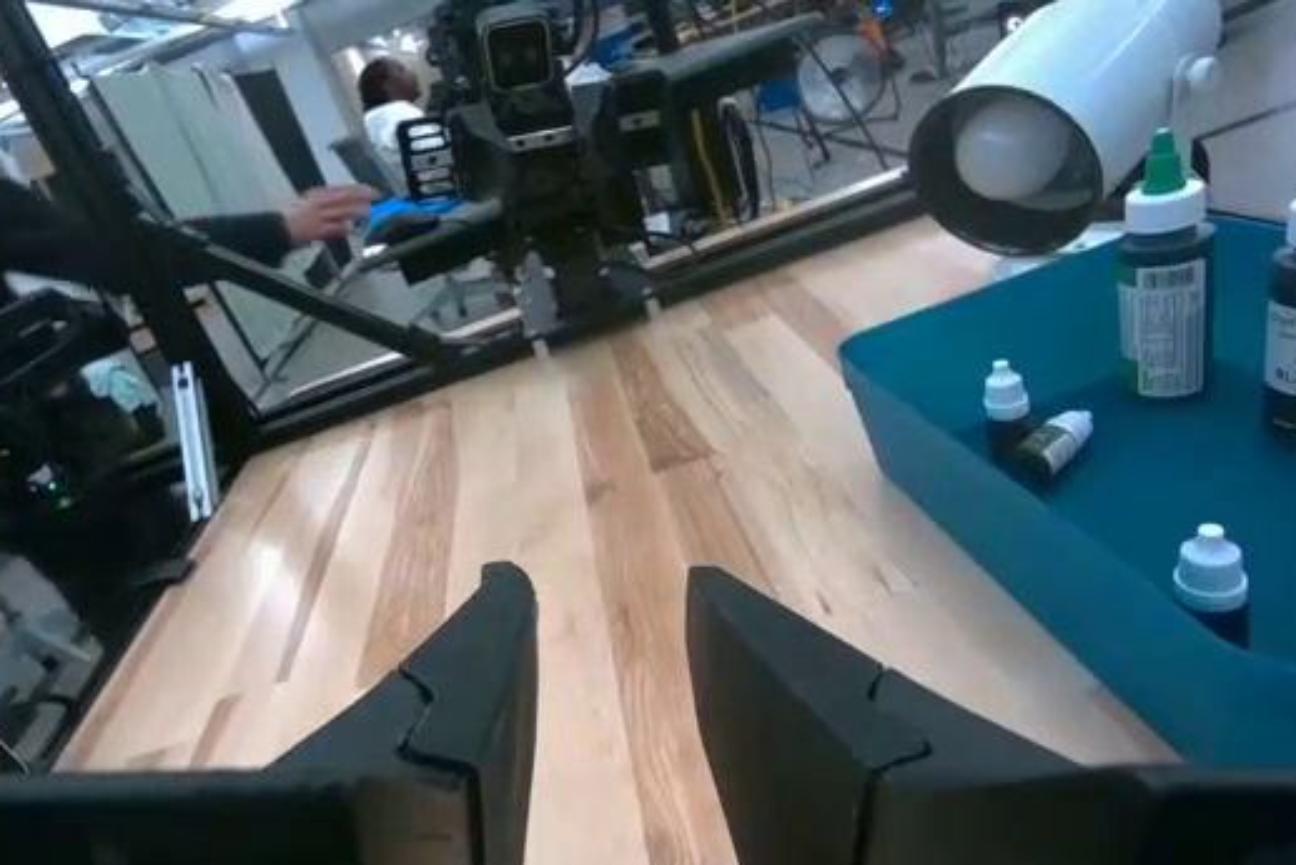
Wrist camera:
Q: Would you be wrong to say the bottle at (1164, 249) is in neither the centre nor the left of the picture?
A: no
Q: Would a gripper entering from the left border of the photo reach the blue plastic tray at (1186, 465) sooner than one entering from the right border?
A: no
